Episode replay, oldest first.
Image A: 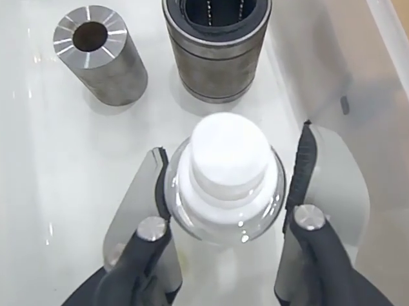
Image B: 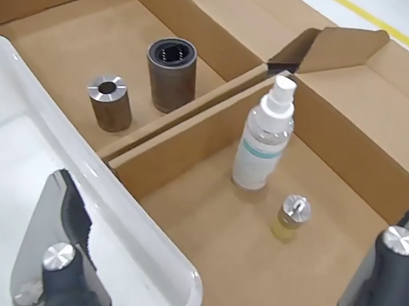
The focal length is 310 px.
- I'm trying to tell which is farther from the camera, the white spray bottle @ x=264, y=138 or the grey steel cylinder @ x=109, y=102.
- the grey steel cylinder
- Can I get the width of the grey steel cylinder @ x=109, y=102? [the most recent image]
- roughly 3.7 cm
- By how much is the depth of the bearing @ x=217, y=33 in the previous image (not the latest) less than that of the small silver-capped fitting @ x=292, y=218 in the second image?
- 13.0 cm
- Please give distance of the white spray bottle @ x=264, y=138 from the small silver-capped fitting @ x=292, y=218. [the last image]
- roughly 7.6 cm
